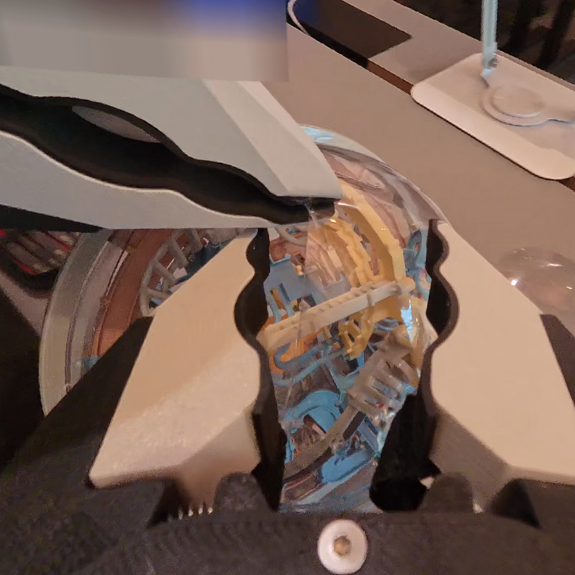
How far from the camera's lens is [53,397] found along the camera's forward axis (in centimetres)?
17.3

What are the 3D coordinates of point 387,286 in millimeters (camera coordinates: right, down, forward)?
(38, -1, 145)

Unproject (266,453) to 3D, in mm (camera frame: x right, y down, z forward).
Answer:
(-3, 31, 79)

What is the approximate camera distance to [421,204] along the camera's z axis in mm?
167

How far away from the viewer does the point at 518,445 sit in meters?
0.062

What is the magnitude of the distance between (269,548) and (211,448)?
0.020m

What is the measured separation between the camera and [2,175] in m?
0.102

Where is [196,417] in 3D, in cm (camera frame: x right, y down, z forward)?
(-1.4, 2.1, 7.3)

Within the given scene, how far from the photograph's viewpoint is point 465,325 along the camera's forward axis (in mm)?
84

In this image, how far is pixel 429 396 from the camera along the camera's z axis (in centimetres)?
7.1

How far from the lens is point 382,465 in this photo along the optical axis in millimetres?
104

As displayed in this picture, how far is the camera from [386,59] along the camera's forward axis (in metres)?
0.545

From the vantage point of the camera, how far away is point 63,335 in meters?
0.182
